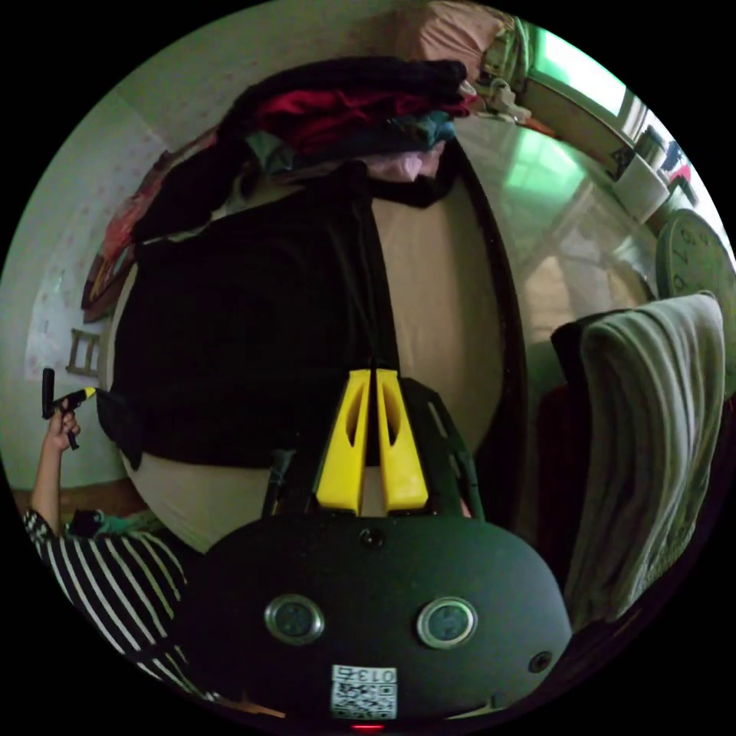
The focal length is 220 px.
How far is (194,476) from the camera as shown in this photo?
0.274 meters

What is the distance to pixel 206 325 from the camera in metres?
0.283

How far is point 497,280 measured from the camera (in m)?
0.222

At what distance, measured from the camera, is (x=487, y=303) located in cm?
23.5

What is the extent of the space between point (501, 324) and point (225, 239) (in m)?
0.465

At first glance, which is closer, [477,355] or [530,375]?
[530,375]

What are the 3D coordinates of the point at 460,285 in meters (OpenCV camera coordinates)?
(0.111, -0.112, 0.243)

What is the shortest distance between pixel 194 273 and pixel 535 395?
0.544 m

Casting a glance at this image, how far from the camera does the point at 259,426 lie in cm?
25.9

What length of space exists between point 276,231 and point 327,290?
6.12 inches

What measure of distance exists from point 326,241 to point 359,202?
3.38 inches

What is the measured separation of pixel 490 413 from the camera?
22.3cm

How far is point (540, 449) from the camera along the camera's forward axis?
6.11 inches

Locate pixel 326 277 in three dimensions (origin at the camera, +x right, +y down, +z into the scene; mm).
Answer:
(-58, -127, 259)

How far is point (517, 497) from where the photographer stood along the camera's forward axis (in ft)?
0.525

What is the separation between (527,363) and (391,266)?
197mm

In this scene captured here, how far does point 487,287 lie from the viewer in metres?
0.237

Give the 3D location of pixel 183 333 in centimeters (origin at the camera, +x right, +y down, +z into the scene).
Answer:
(-32.7, -7.3, 28.9)

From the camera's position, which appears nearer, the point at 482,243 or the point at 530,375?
the point at 530,375

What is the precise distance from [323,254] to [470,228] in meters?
0.211

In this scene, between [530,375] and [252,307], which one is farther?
[252,307]
